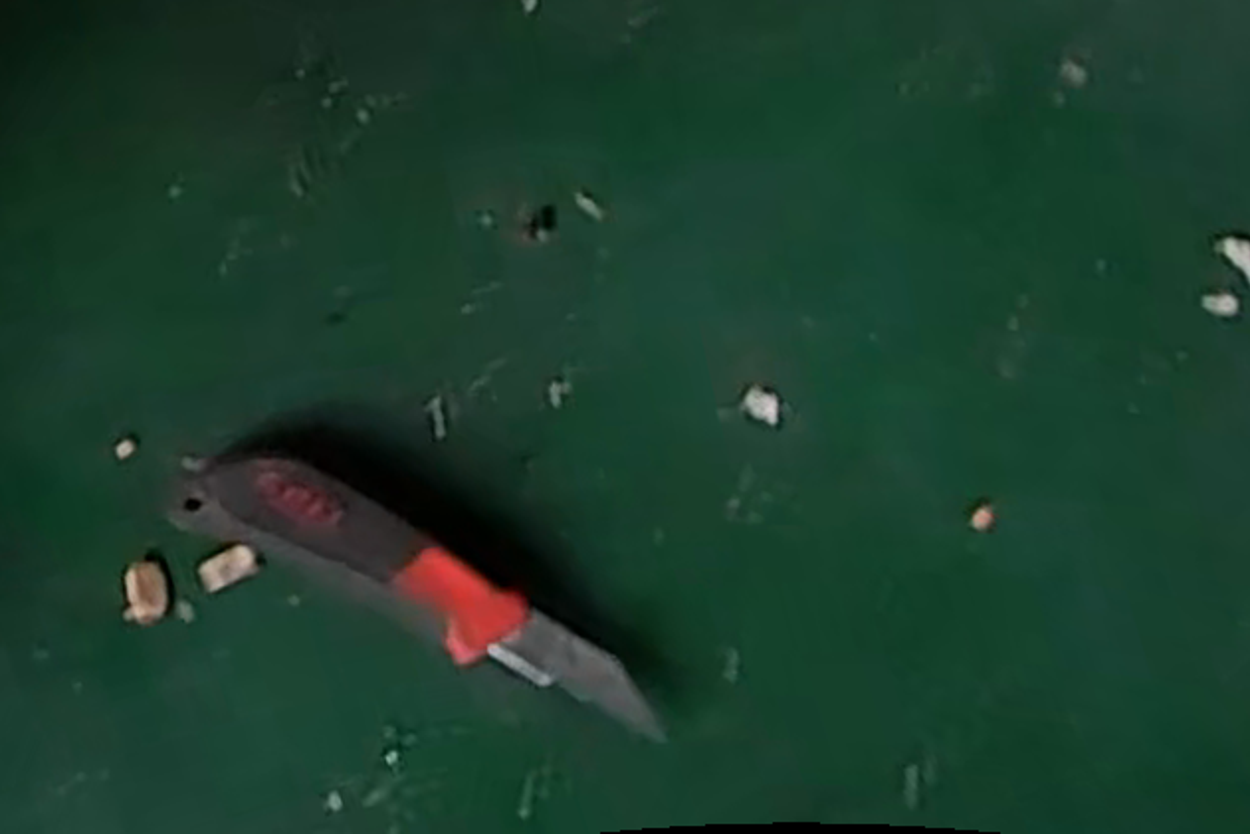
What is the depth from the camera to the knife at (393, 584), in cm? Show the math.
Opposite edges: (173, 483), (663, 725)
True span parallel to the image plane ≈ 19.7 cm
Span in pixels = √((663 − 173)² + (725 − 483)²) = 547 px
Focal length ≈ 1580 px
Distance = focal length × true span ÷ span in pixels = 1580 × 19.7 ÷ 547 = 56.9 cm
